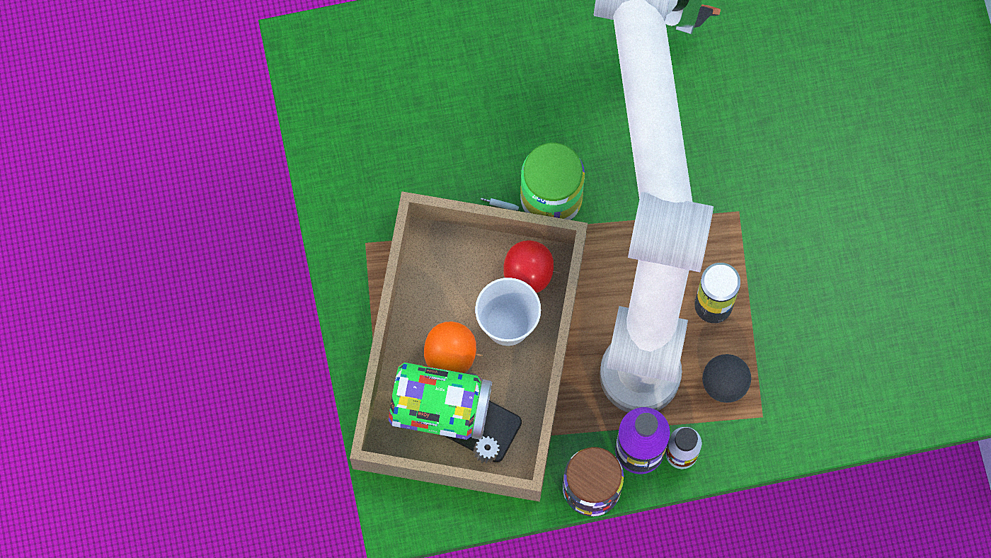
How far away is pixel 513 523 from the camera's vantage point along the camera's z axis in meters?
3.727

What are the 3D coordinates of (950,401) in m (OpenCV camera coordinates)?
(0.627, 0.169, 3.770)

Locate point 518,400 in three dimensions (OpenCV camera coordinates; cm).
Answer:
(3.2, 16.7, 376.8)

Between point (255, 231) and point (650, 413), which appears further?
point (255, 231)

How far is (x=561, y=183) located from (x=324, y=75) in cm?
41.0

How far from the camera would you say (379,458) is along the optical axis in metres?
3.674

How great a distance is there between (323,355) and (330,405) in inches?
3.39

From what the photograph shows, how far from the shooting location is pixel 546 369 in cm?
377.9

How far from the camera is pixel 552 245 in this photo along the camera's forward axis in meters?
3.825

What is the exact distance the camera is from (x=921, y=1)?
392.2cm

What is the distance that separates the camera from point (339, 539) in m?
4.518

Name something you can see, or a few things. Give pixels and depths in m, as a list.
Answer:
- cup (507,310): 3.797 m
- bottle (642,440): 3.607 m

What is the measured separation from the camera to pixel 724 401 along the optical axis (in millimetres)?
3736

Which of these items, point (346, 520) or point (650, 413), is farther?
point (346, 520)

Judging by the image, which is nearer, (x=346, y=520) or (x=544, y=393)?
(x=544, y=393)

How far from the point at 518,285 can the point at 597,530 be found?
2.926 ft

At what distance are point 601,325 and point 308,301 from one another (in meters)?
0.946

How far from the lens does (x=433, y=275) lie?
3814 mm
